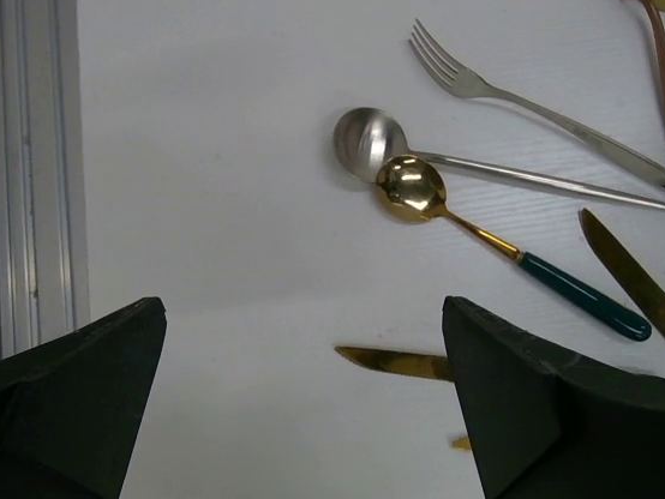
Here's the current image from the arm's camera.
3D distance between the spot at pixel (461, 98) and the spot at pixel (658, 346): 19.3 cm
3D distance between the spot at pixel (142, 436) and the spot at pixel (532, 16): 38.0 cm
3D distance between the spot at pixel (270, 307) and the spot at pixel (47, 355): 21.5 cm
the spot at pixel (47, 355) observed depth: 9.4 cm
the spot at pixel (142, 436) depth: 30.4 cm
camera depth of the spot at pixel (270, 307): 30.7 cm
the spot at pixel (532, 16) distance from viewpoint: 31.5 cm
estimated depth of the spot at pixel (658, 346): 28.0 cm
